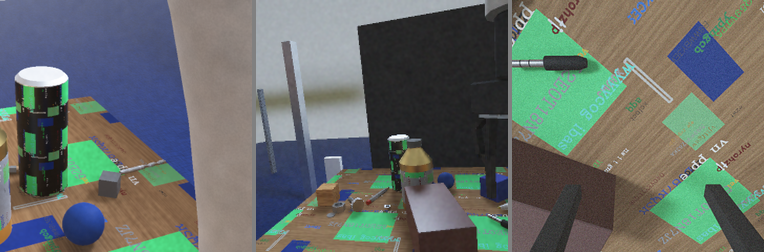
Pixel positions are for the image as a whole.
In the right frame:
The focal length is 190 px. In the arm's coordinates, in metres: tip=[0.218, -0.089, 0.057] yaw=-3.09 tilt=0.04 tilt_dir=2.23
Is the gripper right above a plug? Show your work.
Plug: pixel (553, 63)
Spot straight below the gripper: (635, 131)
Gap right in the image ≈ -0.070 m
Gap up in the image ≈ 0.068 m
Image right, in the arm's axes = (cos(yaw), sin(yaw)) = (cos(-3.09), sin(-3.09)) = (-0.999, -0.052)
Image up, in the arm's axes = (-sin(yaw), cos(yaw)) = (0.052, -0.999)
Move = gap right × image right + gap up × image up = -0.070 × (-0.999, -0.052) + 0.068 × (0.052, -0.999) = (0.073, -0.064) m
Goal = tip + move = (0.218, -0.089) + (0.073, -0.064) = (0.291, -0.153) m
Length of the move = √(0.073² + (-0.064)²) = 0.097 m
Lined up (within 0.02 m)? 0.097 ≥ 0.02, so no
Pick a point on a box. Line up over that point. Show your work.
Box: pixel (522, 201)
Spot straight below the gripper: (635, 131)
Gap right in the image ≈ -0.085 m
Gap up in the image ≈ -0.024 m
Image right, in the arm's axes = (cos(yaw), sin(yaw)) = (cos(-3.09), sin(-3.09)) = (-0.999, -0.052)
Image up, in the arm's axes = (-sin(yaw), cos(yaw)) = (0.052, -0.999)
Move = gap right × image right + gap up × image up = -0.085 × (-0.999, -0.052) + (-0.024) × (0.052, -0.999) = (0.084, 0.028) m
Goal = tip + move = (0.218, -0.089) + (0.084, 0.028) = (0.302, -0.061) m
Length of the move = √(0.084² + 0.028²) = 0.089 m
Already lined up (within 0.02 m)? 0.089 ≥ 0.02, so no
